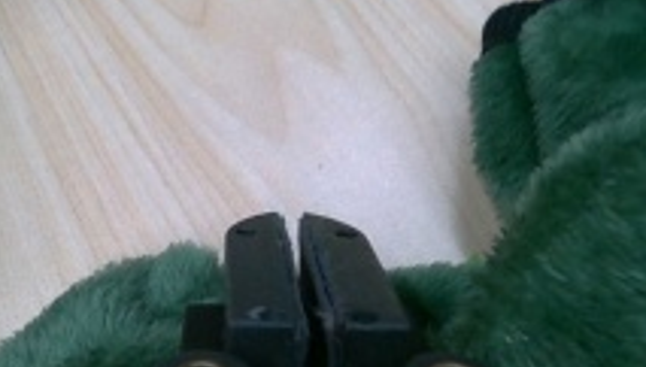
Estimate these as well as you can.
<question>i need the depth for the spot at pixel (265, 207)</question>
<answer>0.139 meters</answer>
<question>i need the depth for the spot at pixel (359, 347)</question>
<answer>0.076 meters</answer>
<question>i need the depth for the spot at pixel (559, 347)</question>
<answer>0.079 meters</answer>
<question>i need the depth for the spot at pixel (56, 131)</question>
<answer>0.150 meters</answer>
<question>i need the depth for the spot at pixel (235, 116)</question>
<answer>0.152 meters</answer>
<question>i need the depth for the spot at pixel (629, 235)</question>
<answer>0.094 meters</answer>
